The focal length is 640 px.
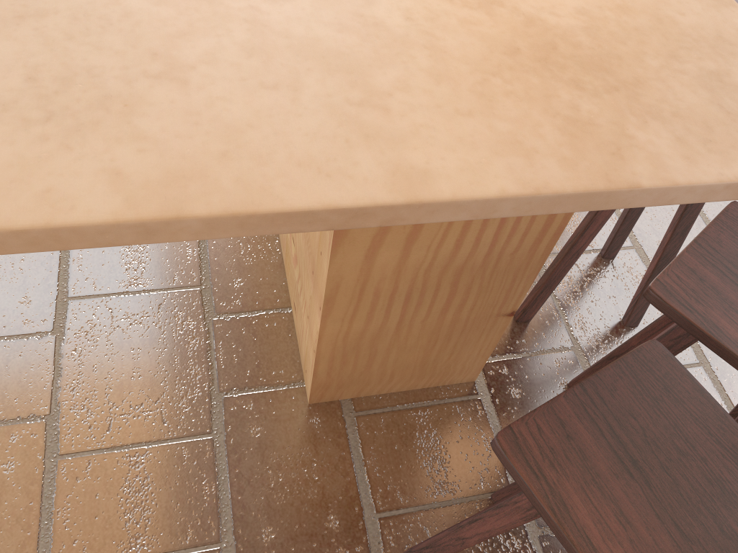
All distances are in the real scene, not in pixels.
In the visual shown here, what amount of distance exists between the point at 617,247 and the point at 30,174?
213 centimetres

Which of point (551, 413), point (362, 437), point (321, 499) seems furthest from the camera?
point (362, 437)

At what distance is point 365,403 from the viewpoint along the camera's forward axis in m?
1.94

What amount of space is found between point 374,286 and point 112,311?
0.98 meters

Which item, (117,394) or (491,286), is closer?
(491,286)

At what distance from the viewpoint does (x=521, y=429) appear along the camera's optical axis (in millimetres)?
1010

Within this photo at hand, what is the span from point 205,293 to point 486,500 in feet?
3.55

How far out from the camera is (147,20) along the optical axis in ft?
2.77

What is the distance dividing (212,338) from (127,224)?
1.39m

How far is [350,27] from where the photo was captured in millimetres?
899

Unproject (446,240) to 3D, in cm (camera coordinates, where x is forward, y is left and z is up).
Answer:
(138, -17, 8)

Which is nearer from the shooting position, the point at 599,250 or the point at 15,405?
the point at 15,405

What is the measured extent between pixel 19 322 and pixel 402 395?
1185 millimetres

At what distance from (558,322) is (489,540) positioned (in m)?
0.80

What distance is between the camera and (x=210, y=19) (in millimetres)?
864

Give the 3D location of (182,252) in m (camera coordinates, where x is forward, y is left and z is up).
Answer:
(2.17, 0.63, 0.08)

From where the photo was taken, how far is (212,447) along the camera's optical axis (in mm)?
1791

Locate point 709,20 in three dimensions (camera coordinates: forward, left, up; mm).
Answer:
(1055, -562, 423)

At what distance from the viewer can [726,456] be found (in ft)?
3.39

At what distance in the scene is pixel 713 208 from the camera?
8.83 feet

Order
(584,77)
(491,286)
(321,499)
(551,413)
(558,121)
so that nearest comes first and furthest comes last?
(558,121) → (584,77) → (551,413) → (491,286) → (321,499)

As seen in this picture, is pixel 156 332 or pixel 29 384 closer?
pixel 29 384

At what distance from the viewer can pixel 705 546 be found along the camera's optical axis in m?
0.94
